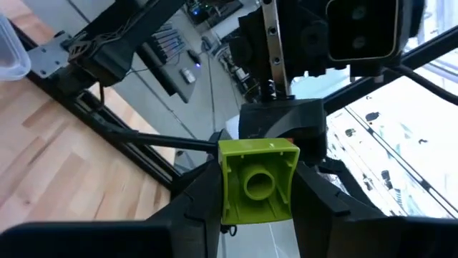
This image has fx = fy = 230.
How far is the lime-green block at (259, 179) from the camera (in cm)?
9.7
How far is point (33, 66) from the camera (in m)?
0.423
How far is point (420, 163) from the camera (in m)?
3.288
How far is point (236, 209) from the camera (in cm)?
9.8
